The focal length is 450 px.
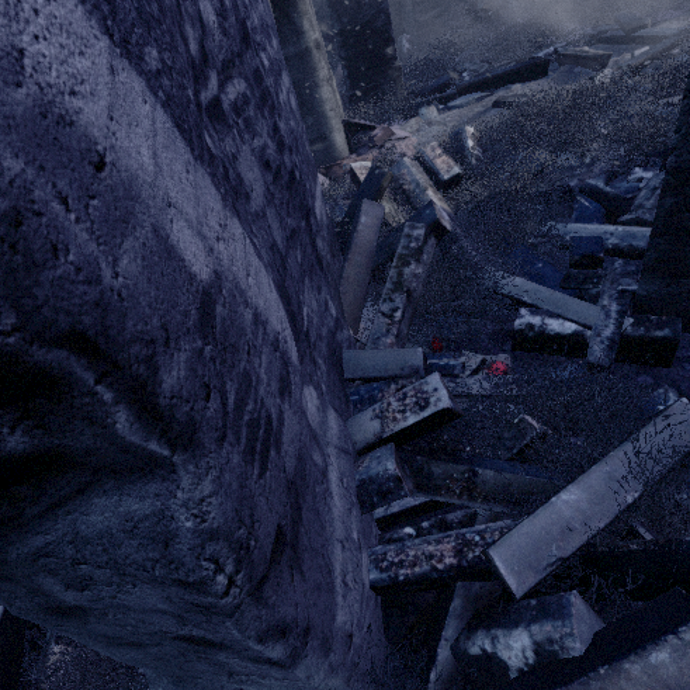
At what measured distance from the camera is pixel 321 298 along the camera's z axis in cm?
286

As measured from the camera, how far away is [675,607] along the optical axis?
1.41 m

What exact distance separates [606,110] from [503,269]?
251cm

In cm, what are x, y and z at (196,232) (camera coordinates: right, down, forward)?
(-34, -25, 102)

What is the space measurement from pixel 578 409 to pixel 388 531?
1.18 m

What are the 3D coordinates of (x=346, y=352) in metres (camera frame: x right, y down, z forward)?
(0.00, 0.05, 2.93)

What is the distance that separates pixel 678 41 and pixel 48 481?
787 centimetres

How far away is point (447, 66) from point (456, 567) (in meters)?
8.31

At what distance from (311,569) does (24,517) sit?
0.91 metres

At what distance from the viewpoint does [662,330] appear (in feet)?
8.91

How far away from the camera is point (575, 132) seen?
4688mm

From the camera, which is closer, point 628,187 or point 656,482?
point 656,482

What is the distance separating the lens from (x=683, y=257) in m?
2.63

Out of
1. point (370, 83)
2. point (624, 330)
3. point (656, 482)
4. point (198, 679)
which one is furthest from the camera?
point (370, 83)

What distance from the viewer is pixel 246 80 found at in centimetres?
216

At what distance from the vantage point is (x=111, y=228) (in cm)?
72

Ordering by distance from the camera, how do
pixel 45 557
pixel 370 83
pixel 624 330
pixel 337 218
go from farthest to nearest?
pixel 370 83 > pixel 337 218 > pixel 624 330 > pixel 45 557

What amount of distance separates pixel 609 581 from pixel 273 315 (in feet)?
4.87

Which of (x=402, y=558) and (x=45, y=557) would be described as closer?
(x=45, y=557)

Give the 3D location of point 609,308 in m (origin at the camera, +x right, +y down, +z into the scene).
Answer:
(1.63, -0.22, 2.92)

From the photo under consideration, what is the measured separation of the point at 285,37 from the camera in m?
5.54

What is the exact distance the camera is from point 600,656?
1.39 meters

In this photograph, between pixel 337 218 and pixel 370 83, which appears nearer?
pixel 337 218
